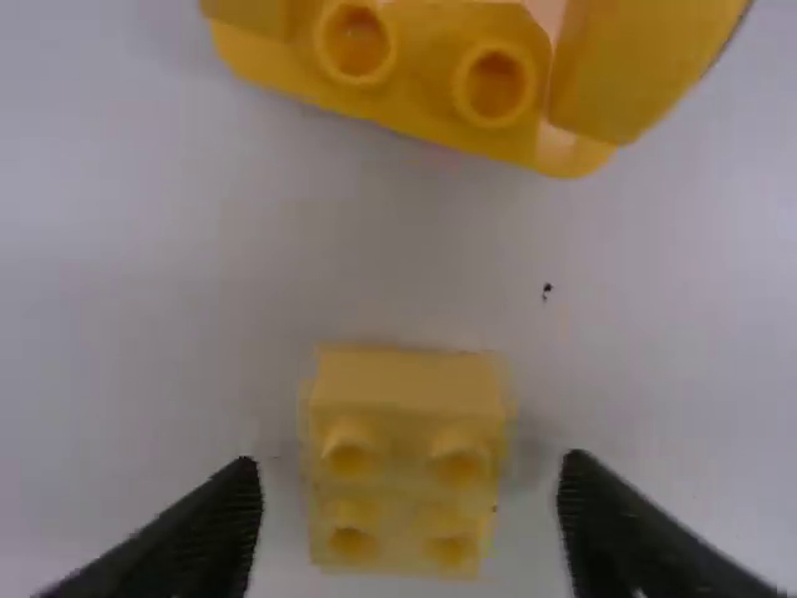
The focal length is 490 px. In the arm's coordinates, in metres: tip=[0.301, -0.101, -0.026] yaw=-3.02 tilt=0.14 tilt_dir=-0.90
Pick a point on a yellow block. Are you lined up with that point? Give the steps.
Yellow block: at (405, 467)
Spot straight below the gripper: (411, 480)
Error right in the image ≈ 0.000 m
Error up in the image ≈ 0.013 m
Image right, in the arm's axes = (cos(yaw), sin(yaw)) = (cos(-3.02), sin(-3.02)) = (-0.993, -0.121)
Image up, in the arm's axes = (-sin(yaw), cos(yaw)) = (0.121, -0.993)
Move = error right * image right + error up * image up = 0.000 * (-0.993, -0.121) + 0.013 * (0.121, -0.993) = (0.002, -0.013) m
Target = tip + move = (0.301, -0.101) + (0.002, -0.013) = (0.303, -0.114) m
Length of the move = sqrt(0.002^2 + (-0.013)^2) = 0.013 m
Lined up (within 0.02 m)? 0.013 < 0.02, so yes
